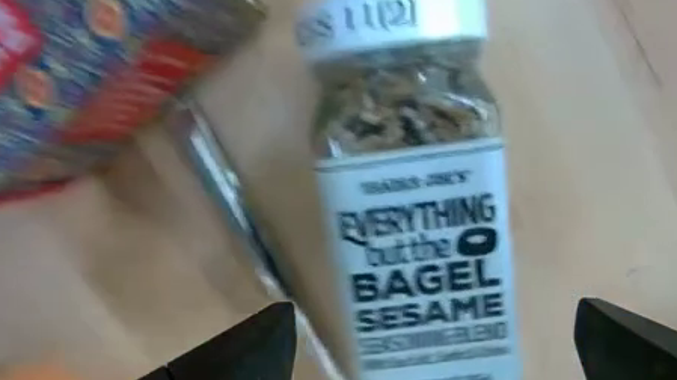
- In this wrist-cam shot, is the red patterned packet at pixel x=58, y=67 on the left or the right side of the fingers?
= left
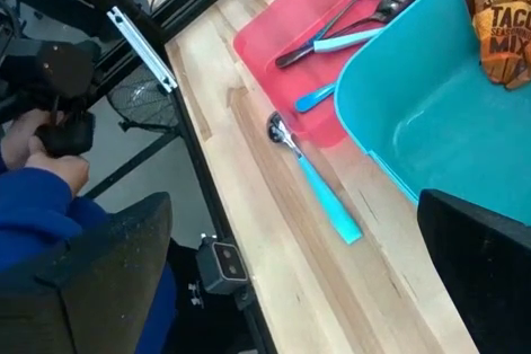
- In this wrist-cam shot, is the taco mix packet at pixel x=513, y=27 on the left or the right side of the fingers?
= right
